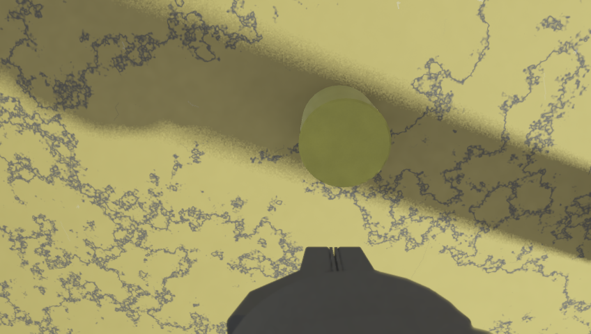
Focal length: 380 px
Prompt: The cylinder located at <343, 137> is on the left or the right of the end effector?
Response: Right for the cylinder located at <343, 137>.

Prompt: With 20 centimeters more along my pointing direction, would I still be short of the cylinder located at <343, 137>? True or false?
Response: False.

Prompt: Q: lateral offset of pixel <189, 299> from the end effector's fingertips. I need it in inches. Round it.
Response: Estimate: 4 inches left.

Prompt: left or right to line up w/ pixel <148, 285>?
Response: Going by the photo, left.

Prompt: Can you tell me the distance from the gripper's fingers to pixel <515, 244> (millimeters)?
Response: Roughly 223 millimeters.

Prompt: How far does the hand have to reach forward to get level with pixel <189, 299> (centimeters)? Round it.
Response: Pixel <189, 299> is 17 centimeters ahead.

